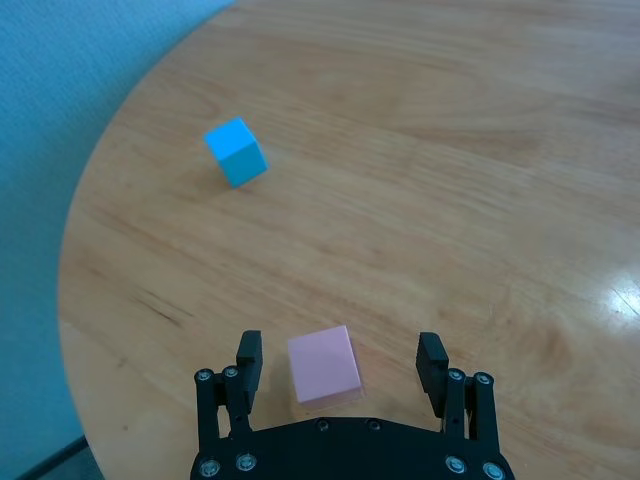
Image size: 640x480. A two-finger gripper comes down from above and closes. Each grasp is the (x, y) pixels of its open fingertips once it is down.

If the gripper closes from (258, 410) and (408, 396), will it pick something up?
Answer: Yes

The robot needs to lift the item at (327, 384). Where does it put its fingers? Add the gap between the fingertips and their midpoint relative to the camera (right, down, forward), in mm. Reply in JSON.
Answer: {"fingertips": [[279, 383], [378, 360]], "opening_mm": 53, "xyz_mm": [7, 67, 204]}

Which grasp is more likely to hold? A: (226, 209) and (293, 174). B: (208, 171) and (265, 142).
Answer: B

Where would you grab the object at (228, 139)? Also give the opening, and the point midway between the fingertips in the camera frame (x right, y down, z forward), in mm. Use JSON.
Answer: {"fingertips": [[208, 177], [270, 143]], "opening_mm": 52, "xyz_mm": [-56, -62, 291]}

